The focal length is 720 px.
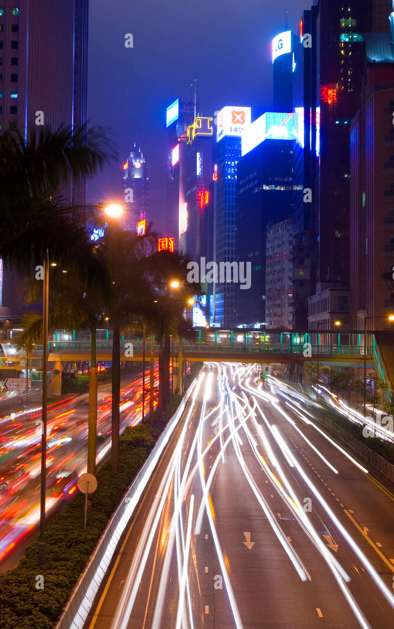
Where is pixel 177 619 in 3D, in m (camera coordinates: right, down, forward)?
(-0.43, 6.68, 15.85)

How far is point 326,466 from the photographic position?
37184mm

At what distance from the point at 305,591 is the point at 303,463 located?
20.4 metres

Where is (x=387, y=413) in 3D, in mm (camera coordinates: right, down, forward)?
(13340, 6947, 49846)

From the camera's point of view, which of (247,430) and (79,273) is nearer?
(79,273)

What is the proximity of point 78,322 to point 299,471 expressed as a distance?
15.2 meters

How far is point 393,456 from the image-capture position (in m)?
35.0

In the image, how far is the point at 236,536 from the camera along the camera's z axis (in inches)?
917

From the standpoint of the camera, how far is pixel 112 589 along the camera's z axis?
1786 centimetres

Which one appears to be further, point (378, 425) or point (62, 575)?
point (378, 425)

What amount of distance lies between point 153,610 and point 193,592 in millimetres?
1652

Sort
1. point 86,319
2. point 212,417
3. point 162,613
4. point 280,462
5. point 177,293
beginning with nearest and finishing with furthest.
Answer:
point 162,613 → point 86,319 → point 280,462 → point 177,293 → point 212,417

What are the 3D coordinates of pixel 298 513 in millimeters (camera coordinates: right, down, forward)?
(3748, 7333, 26477)

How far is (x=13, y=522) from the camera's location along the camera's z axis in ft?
80.5

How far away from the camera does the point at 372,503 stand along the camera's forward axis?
1117 inches

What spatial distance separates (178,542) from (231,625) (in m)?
6.85

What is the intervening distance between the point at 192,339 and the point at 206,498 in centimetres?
3213

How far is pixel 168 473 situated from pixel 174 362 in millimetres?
43156

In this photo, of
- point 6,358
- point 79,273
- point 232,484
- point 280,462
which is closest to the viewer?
point 79,273

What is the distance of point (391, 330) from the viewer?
7520cm

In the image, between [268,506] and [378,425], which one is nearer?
[268,506]

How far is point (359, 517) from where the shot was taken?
25942 mm

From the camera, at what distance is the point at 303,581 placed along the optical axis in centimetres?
1871
